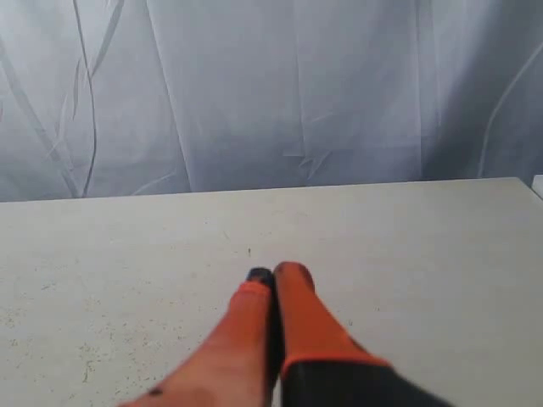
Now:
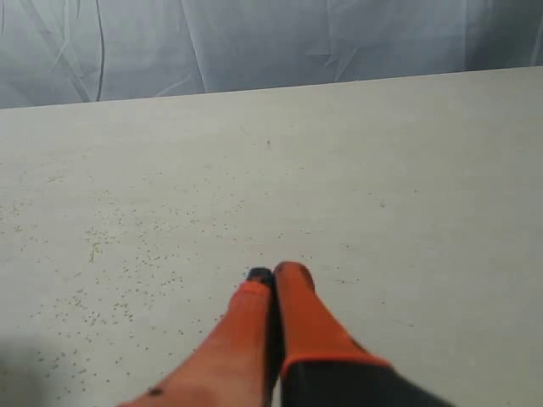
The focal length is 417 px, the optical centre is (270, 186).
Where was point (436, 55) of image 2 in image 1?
[397, 160]
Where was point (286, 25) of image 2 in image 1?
[265, 132]
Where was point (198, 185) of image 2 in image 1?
[185, 296]
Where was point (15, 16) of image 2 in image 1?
[13, 115]
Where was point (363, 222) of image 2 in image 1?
hidden
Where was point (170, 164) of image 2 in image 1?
[159, 271]
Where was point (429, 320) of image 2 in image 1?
out of view
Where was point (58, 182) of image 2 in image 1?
[52, 290]
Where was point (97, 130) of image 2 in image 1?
[88, 231]
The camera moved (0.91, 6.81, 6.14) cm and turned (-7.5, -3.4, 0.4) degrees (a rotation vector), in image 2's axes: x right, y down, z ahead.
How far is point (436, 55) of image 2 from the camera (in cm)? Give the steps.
Match in image 1: (397, 160)
Lens distortion: small
With the camera's turn undone = (397, 160) rotated by (7.5, 3.4, -0.4) degrees = (427, 102)
Parallax in y = 102 - 55 = 47 px
Pixels from centre = 102 - 186 = -84 px
Depth = (focal length · move down - pixels from centre · move ahead) / parallax = (417 · 6.81 - (-84) · 6.14) / 47 = (2839.77 - (-515.76)) / 47 = 3355.53 / 47 = 71.4 cm
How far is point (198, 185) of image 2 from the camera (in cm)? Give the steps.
Match in image 1: (185, 296)
Lens distortion: small
With the camera's turn undone = (185, 296) rotated by (7.5, 3.4, -0.4) degrees = (213, 239)
Parallax in y = 239 - 185 = 54 px
Pixels from centre = 239 - 186 = 53 px
Depth = (focal length · move down - pixels from centre · move ahead) / parallax = (417 · 6.81 - 53 · 6.14) / 54 = (2839.77 - 325.42) / 54 = 2514.35 / 54 = 46.6 cm
